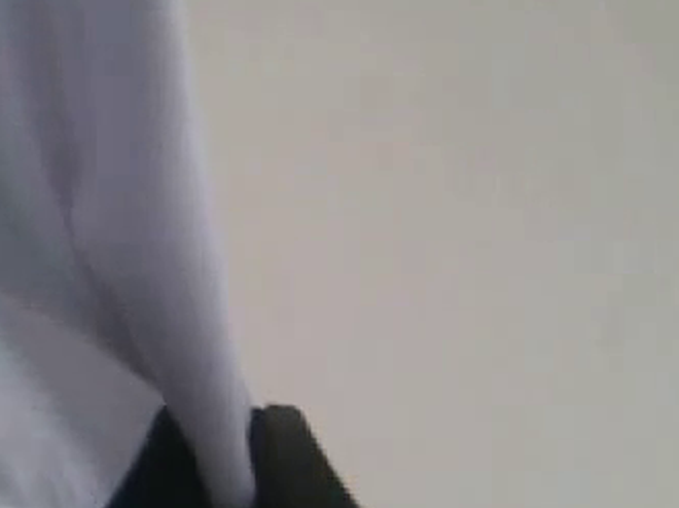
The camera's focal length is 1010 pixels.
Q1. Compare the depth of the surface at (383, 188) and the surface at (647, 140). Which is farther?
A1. The surface at (647, 140).

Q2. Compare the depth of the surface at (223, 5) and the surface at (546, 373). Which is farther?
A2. The surface at (546, 373).

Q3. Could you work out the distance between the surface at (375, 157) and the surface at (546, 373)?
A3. Roughly 5.5 inches.

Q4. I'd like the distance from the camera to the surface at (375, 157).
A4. Roughly 18.8 inches.

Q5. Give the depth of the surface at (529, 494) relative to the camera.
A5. Roughly 19.7 inches.

